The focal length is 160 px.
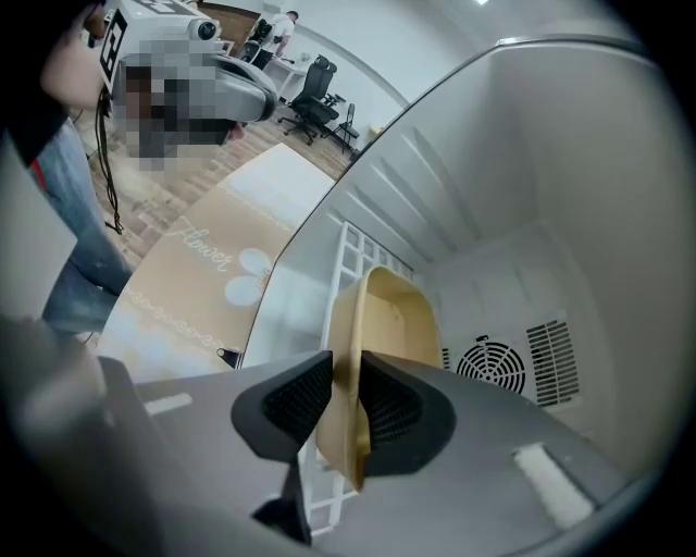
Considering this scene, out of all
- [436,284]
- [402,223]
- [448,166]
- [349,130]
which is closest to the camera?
[448,166]

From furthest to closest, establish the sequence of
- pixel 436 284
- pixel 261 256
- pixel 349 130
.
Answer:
pixel 349 130, pixel 261 256, pixel 436 284

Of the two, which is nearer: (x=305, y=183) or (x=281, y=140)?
(x=305, y=183)

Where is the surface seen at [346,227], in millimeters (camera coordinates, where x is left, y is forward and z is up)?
(2, 201, 59)

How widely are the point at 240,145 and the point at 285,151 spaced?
163.4 cm

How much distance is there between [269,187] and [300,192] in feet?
0.33

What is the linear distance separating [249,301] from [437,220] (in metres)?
0.35

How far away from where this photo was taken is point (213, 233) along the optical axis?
29.1cm

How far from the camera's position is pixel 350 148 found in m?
2.78

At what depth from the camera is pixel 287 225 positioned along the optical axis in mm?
413

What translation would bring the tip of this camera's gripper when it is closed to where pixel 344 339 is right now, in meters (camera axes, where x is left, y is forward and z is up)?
(-0.004, 0.009, 0.005)

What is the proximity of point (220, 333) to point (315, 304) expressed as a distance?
0.628 feet

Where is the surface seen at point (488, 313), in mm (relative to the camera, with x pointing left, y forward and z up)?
(-177, 166, -49)

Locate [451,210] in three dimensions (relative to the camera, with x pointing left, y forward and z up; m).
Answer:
(-0.126, 0.172, 0.078)

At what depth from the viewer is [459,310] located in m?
0.20

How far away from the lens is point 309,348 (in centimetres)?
28.5

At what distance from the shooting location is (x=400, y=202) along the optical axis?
0.18 m

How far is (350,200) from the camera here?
184mm

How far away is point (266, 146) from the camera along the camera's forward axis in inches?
62.38

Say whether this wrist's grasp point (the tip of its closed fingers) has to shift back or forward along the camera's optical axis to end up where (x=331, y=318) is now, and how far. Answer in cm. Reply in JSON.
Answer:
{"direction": "forward", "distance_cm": 3.1}

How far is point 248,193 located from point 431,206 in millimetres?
435

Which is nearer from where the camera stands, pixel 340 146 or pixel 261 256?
pixel 261 256

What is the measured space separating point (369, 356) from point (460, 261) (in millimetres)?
212

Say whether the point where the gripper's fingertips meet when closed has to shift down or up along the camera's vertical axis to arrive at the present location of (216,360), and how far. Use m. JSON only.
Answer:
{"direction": "down", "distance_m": 0.098}

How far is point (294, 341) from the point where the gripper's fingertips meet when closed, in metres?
0.20

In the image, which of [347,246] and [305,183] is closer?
[347,246]

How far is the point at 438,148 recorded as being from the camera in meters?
0.12
